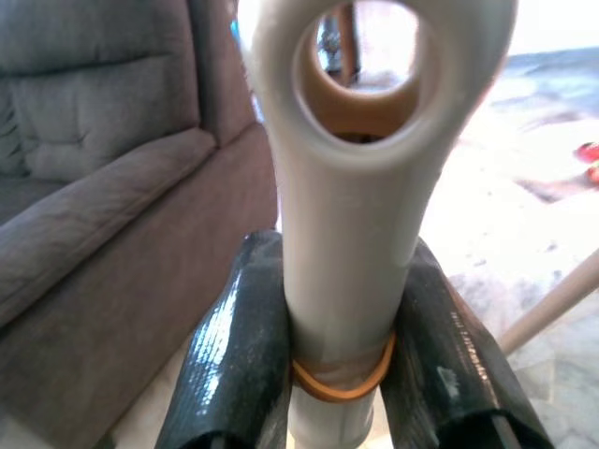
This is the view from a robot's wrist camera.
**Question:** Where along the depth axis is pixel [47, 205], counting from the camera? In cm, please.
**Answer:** 79.1 cm

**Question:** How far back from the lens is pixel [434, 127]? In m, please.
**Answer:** 0.065 m

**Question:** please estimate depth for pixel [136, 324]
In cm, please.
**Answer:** 82.3 cm

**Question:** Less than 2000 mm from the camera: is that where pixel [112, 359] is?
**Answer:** yep

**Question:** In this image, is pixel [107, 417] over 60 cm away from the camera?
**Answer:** yep

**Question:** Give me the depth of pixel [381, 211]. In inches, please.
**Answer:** 2.8 in

